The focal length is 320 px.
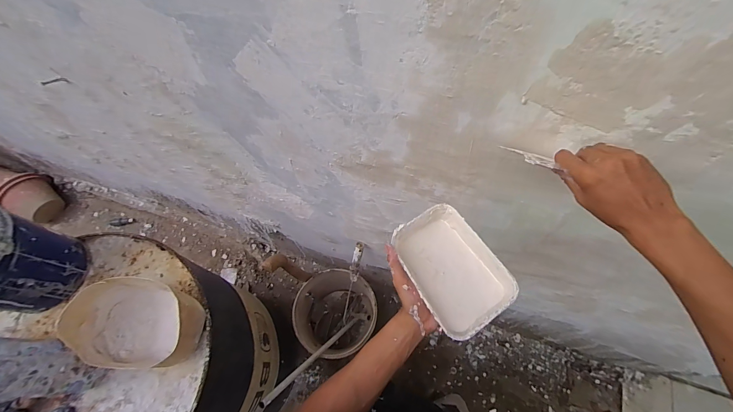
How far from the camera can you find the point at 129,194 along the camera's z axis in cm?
175.9

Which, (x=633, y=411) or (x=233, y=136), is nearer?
(x=233, y=136)

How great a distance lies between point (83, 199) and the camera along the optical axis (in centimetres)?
191.9

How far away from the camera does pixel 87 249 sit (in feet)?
2.471

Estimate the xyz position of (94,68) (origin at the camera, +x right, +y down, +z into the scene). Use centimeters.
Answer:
(-61.2, -31.0, 71.5)

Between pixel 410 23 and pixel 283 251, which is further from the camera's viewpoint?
pixel 283 251

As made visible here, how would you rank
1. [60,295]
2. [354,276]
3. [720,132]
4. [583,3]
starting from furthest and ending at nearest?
[354,276], [60,295], [720,132], [583,3]

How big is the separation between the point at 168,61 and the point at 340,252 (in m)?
0.878

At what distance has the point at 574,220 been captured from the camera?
0.606 metres

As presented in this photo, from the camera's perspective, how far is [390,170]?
66.6cm

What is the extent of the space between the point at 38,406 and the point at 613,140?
109.8 cm

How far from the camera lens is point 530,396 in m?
1.440

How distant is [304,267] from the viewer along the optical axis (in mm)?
1710

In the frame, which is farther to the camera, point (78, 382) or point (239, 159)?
point (239, 159)

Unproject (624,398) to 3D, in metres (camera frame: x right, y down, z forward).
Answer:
(1.168, 0.870, 1.434)

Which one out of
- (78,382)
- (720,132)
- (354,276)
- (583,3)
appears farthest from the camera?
(354,276)

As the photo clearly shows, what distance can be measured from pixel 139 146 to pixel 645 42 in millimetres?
1305

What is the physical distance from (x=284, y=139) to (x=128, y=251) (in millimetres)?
471

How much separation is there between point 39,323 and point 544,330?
5.374ft

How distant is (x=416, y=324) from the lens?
45.7cm

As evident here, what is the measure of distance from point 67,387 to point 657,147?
3.246 feet

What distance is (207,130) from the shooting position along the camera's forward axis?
791mm

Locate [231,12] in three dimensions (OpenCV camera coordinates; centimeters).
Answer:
(-19.0, -27.2, 44.5)
